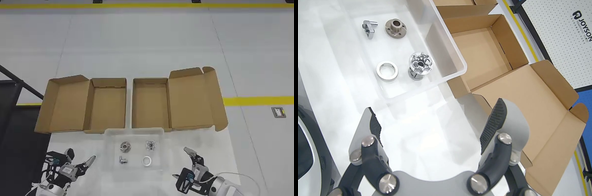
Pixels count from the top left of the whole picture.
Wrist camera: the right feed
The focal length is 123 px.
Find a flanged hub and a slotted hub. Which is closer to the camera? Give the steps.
Flanged hub: pixel (395, 28), depth ~ 31.1 cm
Slotted hub: pixel (419, 64), depth ~ 27.9 cm
Depths: 27.9 < 31.1
Closer: slotted hub
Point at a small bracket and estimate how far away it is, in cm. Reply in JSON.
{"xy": [369, 28], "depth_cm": 28.7}
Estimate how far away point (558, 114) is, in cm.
35.8
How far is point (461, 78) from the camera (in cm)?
31.3
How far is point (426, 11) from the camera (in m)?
0.31
